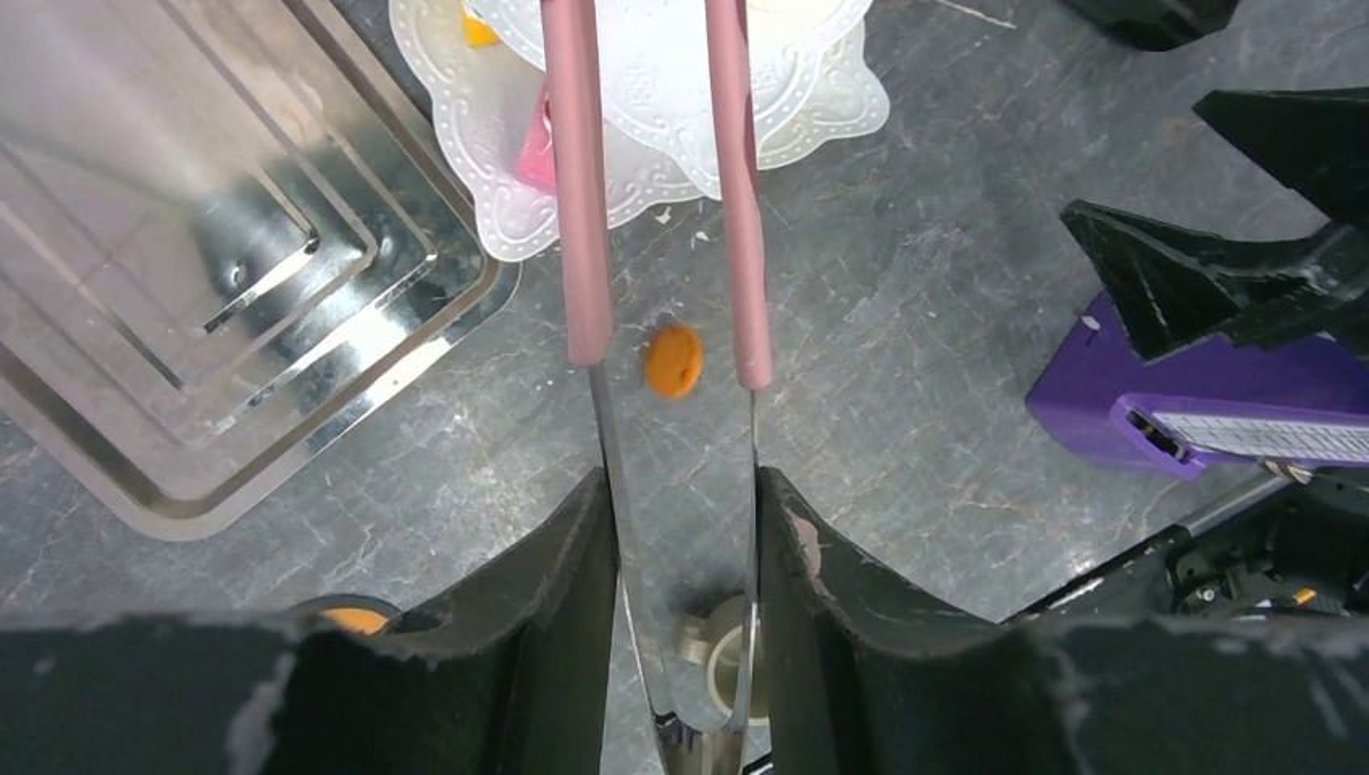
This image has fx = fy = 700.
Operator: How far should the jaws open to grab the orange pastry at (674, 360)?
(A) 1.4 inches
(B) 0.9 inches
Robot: (A) 1.4 inches
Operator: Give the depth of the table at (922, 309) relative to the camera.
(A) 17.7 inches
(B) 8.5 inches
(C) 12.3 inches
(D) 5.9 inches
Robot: (A) 17.7 inches
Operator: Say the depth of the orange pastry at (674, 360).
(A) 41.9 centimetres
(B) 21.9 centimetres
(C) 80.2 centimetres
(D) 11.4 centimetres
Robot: (A) 41.9 centimetres
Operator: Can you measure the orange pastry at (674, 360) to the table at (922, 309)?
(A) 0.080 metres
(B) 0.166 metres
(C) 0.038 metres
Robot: (B) 0.166 metres
